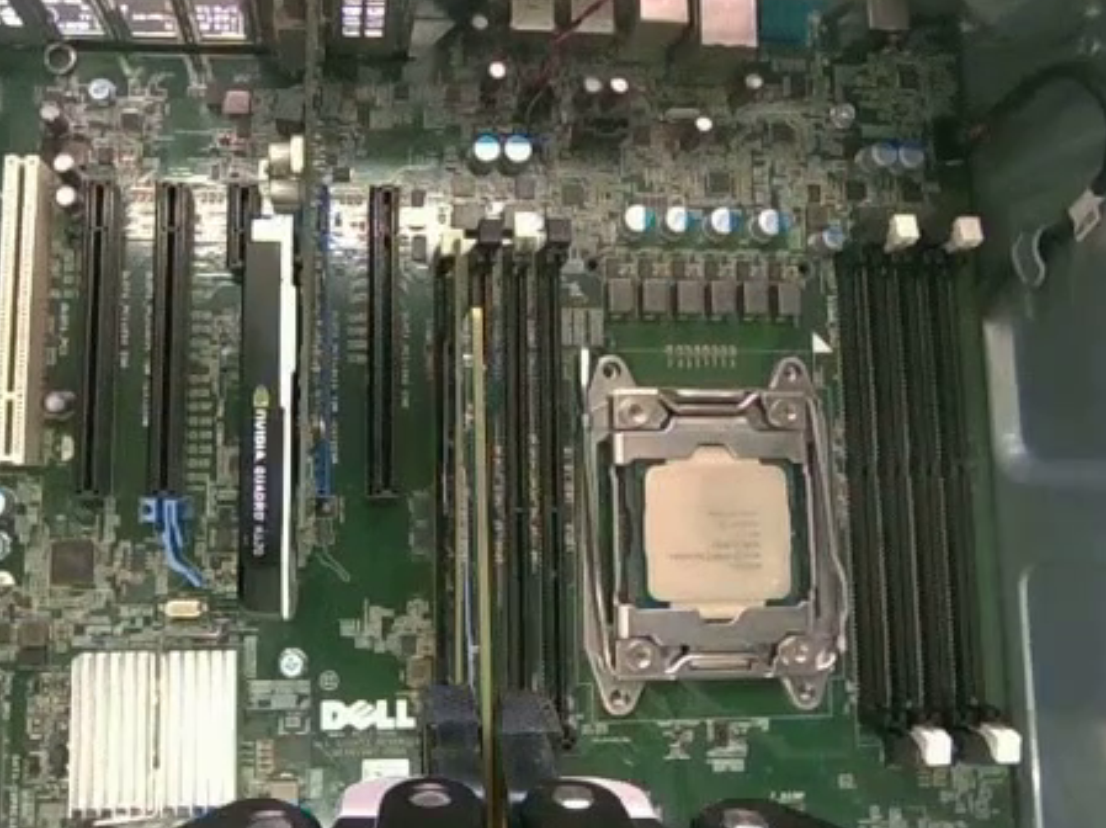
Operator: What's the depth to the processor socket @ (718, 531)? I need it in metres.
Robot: The depth is 0.280 metres.
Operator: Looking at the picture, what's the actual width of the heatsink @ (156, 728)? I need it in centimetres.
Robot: Somewhere near 4.4 centimetres.
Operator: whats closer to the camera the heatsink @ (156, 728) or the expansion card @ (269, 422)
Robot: the expansion card
